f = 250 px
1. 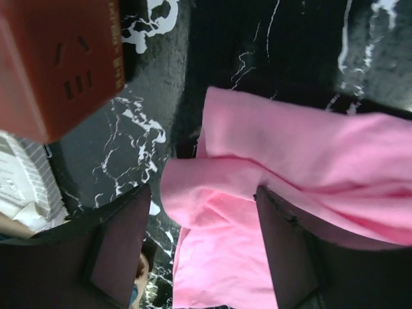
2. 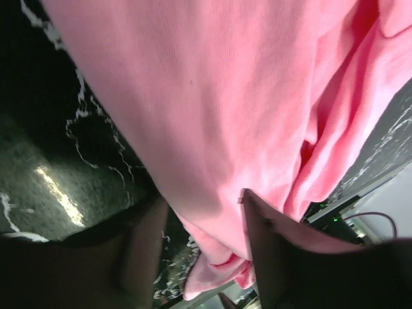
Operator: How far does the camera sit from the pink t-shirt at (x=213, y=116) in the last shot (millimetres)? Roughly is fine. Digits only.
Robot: 110
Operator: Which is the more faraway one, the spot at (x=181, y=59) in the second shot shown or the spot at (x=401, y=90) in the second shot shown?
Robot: spot at (x=401, y=90) in the second shot shown
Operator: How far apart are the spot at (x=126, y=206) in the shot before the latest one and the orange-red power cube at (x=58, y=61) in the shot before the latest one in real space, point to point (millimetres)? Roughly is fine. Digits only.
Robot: 60
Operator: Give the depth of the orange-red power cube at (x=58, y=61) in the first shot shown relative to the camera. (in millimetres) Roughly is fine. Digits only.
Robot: 89
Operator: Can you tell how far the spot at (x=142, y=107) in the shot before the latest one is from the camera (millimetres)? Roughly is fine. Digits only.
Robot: 151
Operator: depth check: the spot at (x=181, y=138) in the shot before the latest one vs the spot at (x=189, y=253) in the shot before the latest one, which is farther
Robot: spot at (x=189, y=253) in the shot before the latest one
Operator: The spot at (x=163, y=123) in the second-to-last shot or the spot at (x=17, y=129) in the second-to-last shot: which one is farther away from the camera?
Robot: spot at (x=163, y=123) in the second-to-last shot
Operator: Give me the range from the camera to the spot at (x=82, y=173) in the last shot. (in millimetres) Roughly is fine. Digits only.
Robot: 109
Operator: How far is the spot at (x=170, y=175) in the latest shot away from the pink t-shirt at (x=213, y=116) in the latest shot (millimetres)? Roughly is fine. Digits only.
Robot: 35
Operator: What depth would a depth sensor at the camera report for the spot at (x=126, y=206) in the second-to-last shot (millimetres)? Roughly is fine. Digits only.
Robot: 105
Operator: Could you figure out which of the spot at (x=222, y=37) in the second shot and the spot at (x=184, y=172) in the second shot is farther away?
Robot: spot at (x=184, y=172) in the second shot
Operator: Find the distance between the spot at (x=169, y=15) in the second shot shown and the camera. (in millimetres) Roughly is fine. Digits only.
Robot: 77
